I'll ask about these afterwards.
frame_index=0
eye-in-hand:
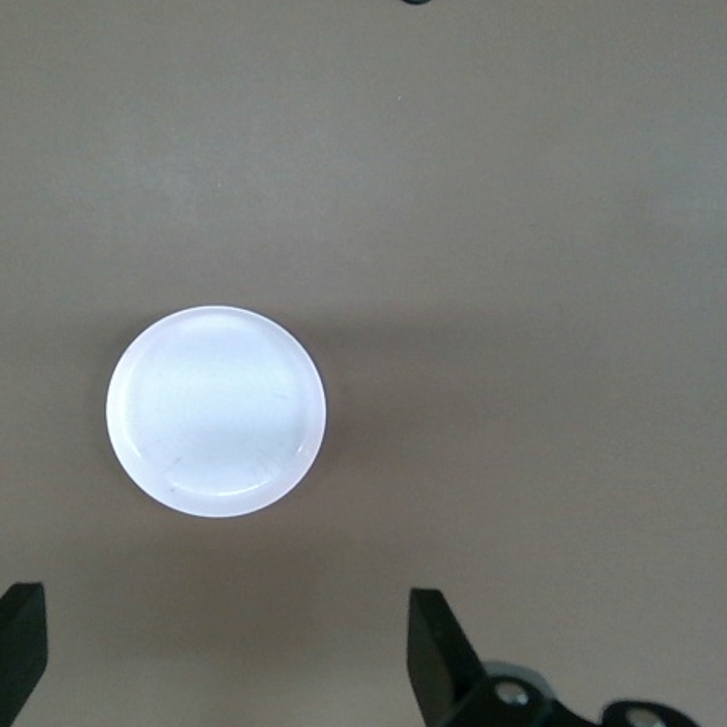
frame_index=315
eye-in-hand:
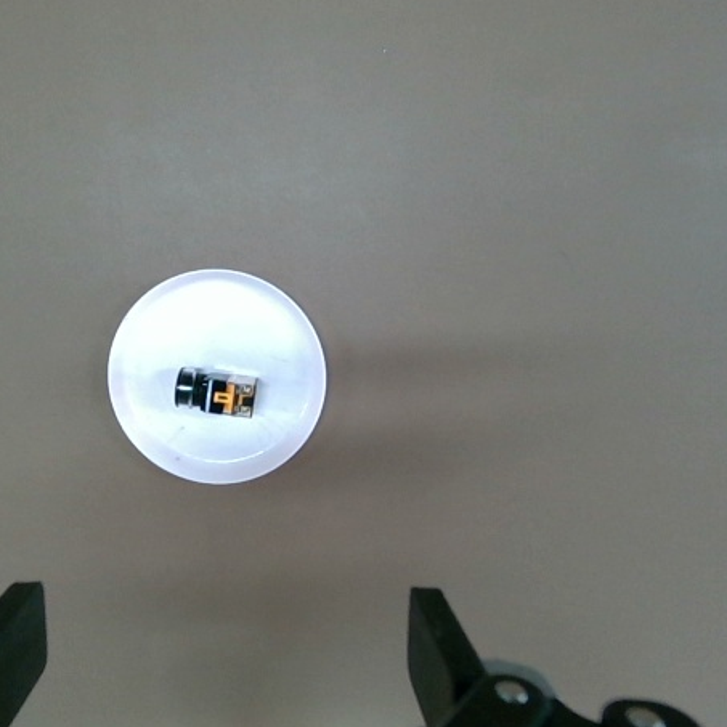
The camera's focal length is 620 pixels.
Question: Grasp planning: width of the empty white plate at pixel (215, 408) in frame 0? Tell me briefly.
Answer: About 0.187 m across.

